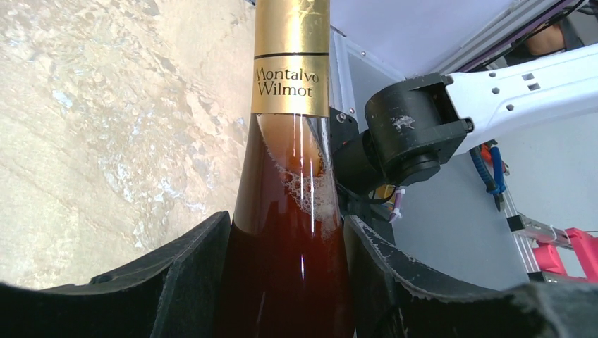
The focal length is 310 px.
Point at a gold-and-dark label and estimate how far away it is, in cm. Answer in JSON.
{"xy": [289, 75], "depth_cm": 10.2}
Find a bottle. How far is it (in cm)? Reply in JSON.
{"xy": [285, 292], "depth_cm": 10.0}
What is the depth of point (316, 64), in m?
0.103
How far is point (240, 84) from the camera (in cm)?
34.6
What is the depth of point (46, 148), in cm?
20.7
